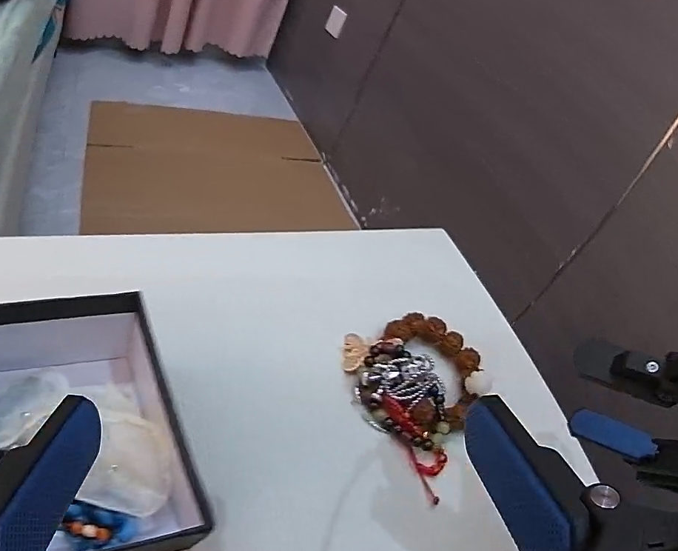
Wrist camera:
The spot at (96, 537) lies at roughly 14.0 centimetres from the camera.
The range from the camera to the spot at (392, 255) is 38.7 centimetres.
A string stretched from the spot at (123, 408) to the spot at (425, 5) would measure 102.9 centimetres.
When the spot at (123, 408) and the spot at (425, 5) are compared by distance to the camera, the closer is the spot at (123, 408).
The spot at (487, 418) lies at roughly 9.7 centimetres from the camera.
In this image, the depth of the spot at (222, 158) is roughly 113.1 centimetres.
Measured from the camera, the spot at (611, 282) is 60.5 centimetres away.
